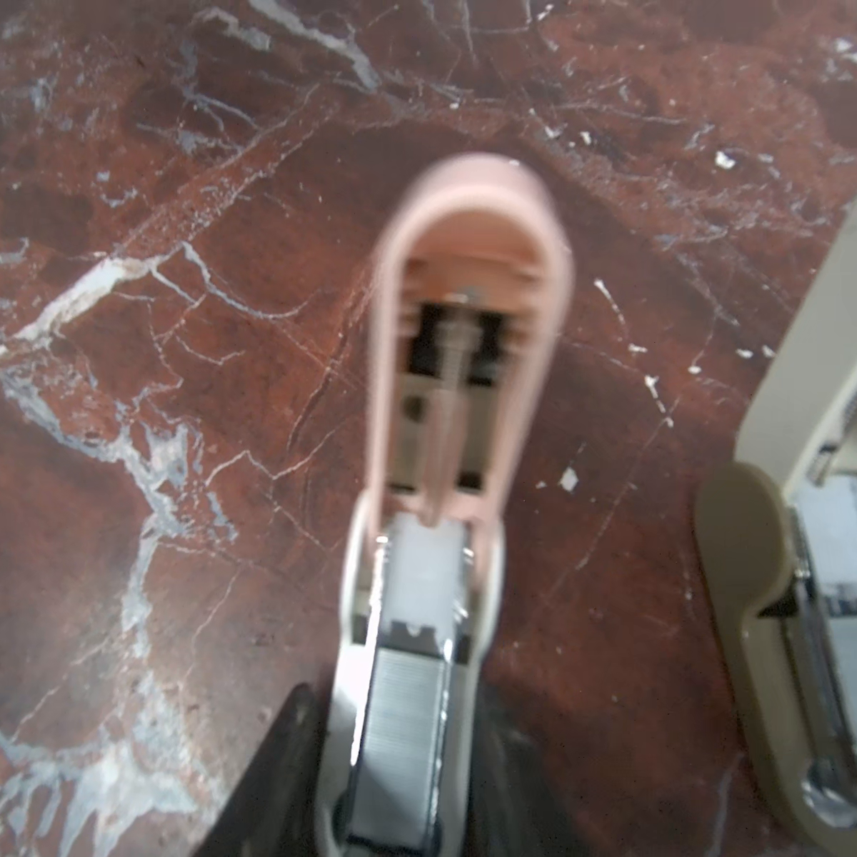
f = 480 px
> how far left or right do the fingers have to go to be in line with the raised lid at column 468, row 208
Round it.
Should be 1 cm to the right.
> Where does the raised lid at column 468, row 208 lie vertically with respect to the gripper's line of approach, according to the wrist camera? Round it.
That's 8 cm up, gripper frame.
